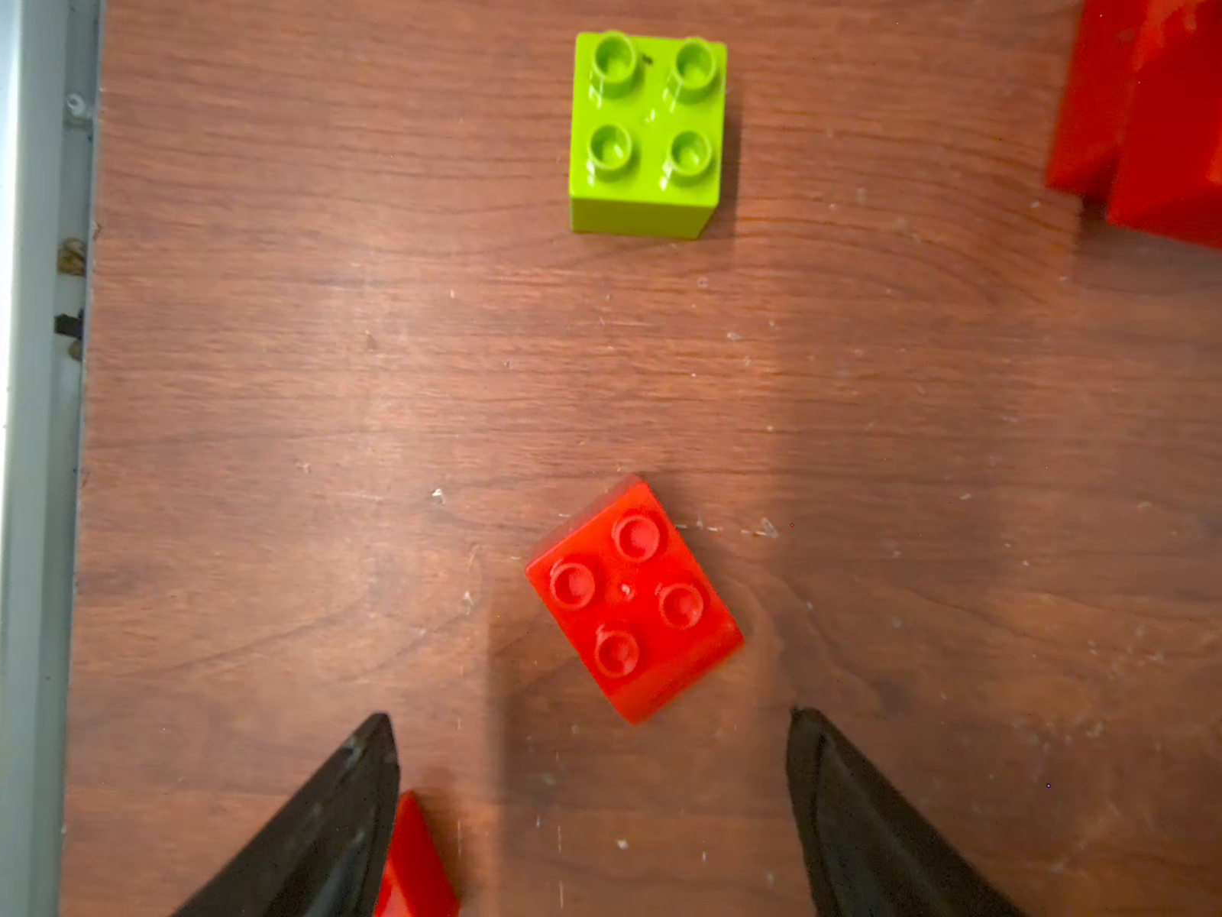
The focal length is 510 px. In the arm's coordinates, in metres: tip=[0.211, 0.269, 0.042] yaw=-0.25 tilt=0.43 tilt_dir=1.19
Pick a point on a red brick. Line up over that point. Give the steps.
Red brick: pixel (633, 599)
Going straight down, the gripper lands at: (597, 702)
Gap right in the image ~ 0.007 m
Gap up in the image ~ 0.020 m
Image right, in the arm's axes = (cos(yaw), sin(yaw)) = (cos(-0.25), sin(-0.25)) = (0.969, -0.247)
Image up, in the arm's axes = (-sin(yaw), cos(yaw)) = (0.247, 0.969)
Move = gap right * image right + gap up * image up = 0.007 * (0.969, -0.247) + 0.020 * (0.247, 0.969) = (0.012, 0.018) m
Target = tip + move = (0.211, 0.269) + (0.012, 0.018) = (0.223, 0.287) m
Length of the move = sqrt(0.012**2 + 0.018**2) = 0.022 m
Lined up before moving (within 0.02 m)? 0.022 >= 0.02, so no
